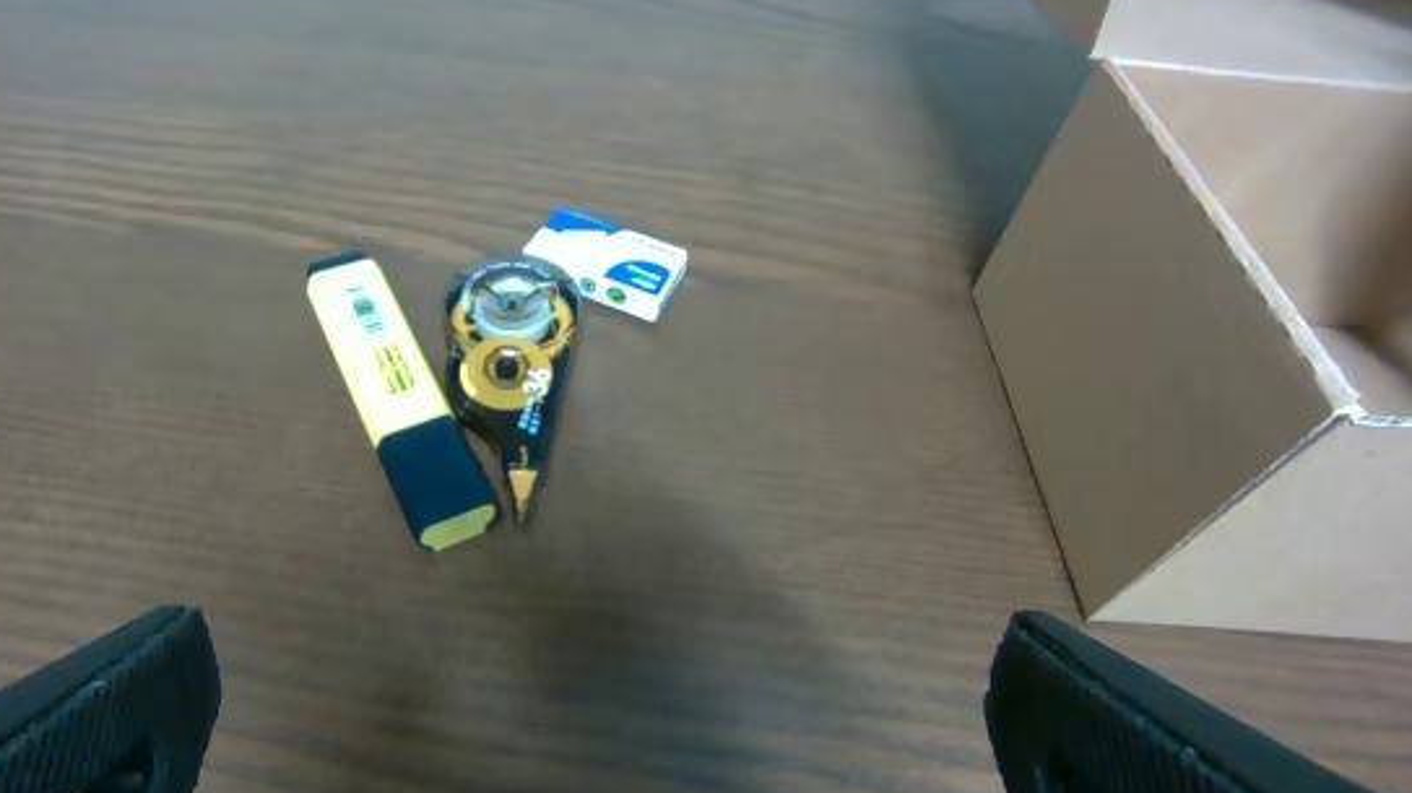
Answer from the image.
The yellow highlighter seen at [396, 399] is how far from the camera? Answer in a sentence.
Its depth is about 25.3 centimeters.
how long is the white-blue eraser seen at [609, 266]
Answer in a sentence.
I'd put the white-blue eraser seen at [609, 266] at 5.5 centimeters.
From the yellow correction-tape roller seen at [513, 357], how far is the white-blue eraser seen at [609, 266]? Tell me briefly.
Around 5.5 centimeters.
